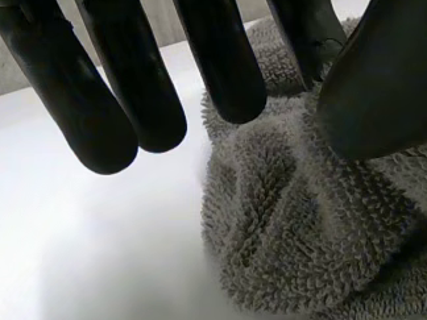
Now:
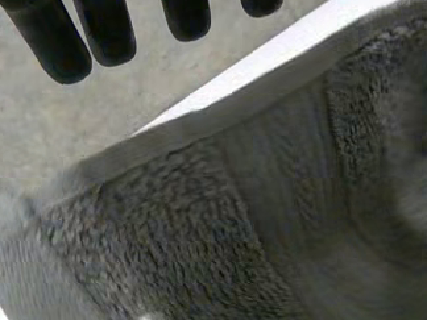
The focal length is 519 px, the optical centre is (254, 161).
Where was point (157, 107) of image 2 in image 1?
[16, 82]
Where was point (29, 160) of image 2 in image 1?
out of view
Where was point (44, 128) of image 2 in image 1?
out of view
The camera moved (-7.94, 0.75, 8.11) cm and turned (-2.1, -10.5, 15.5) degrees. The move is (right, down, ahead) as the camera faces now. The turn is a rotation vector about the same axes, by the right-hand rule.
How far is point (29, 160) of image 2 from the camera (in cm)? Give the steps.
Match in image 1: out of view, so can't triangulate
Estimated depth ≈ 55.1 cm
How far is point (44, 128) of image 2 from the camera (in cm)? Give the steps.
Match in image 1: out of view, so can't triangulate
Estimated depth ≈ 54.6 cm
